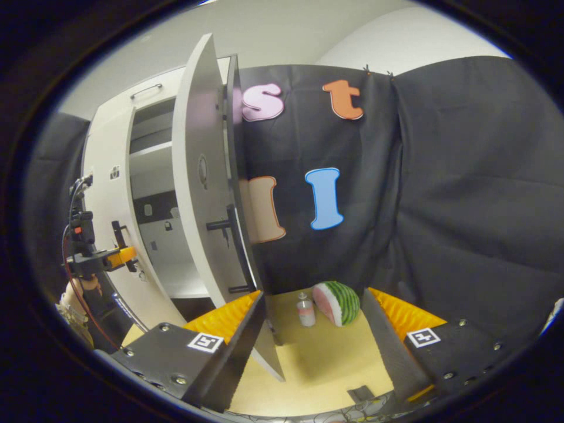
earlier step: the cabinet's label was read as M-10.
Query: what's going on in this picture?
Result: a gripper with orange fingertips is pointed at a small bottle and a piece of watermelon on a yellow surface, next to a white cabinet with its door open.
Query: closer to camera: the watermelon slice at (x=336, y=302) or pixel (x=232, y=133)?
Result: pixel (x=232, y=133)
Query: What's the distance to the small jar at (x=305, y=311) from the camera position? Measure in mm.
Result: 714 millimeters
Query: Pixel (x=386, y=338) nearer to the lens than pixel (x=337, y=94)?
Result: yes
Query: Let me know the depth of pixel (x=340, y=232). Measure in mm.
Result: 908 millimeters
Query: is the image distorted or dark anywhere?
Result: yes, it has strong fisheye distortion and the corners are dark, though the middle is reasonably clear.
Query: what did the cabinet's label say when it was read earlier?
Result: it was read as M-10.
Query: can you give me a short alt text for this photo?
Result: a fisheye view from a gripper facing an open white cabinet, a black cloth backdrop with big colored letters, and a watermelon piece on a yellow surface.
